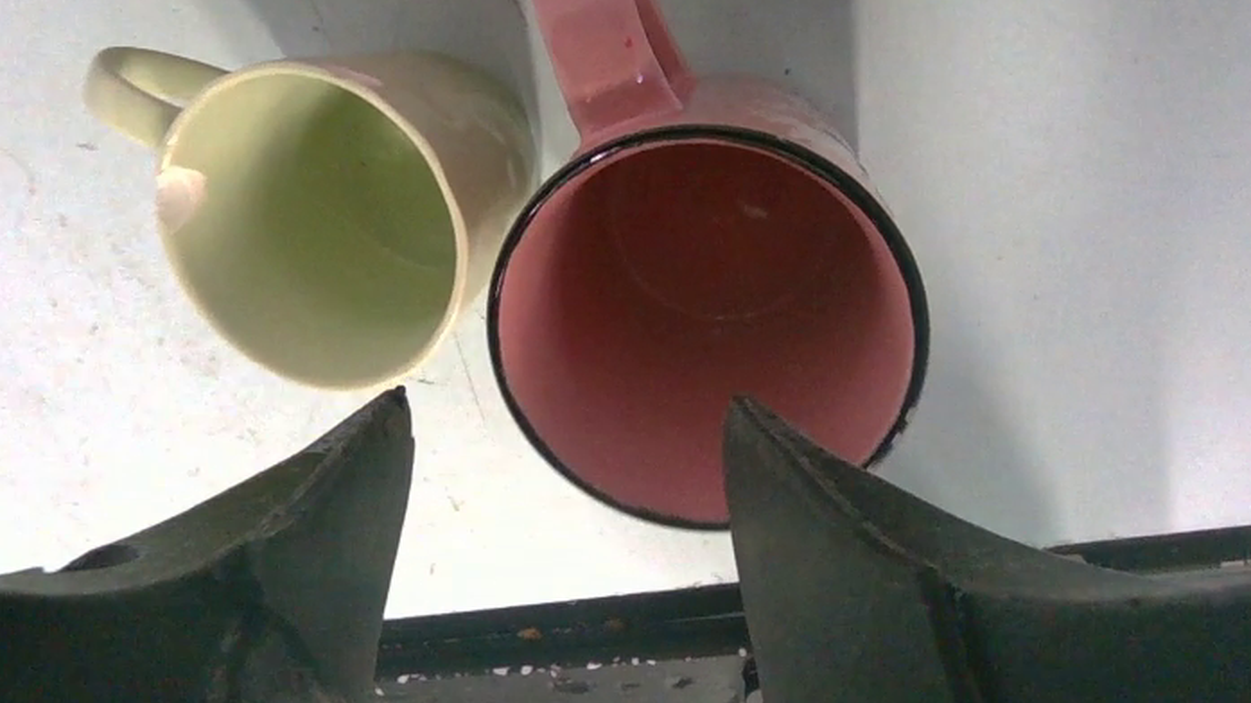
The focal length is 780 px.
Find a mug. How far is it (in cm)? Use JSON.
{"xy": [347, 171], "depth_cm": 27.4}
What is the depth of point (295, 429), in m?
0.337
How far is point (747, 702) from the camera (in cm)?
33.7
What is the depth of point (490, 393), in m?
0.307
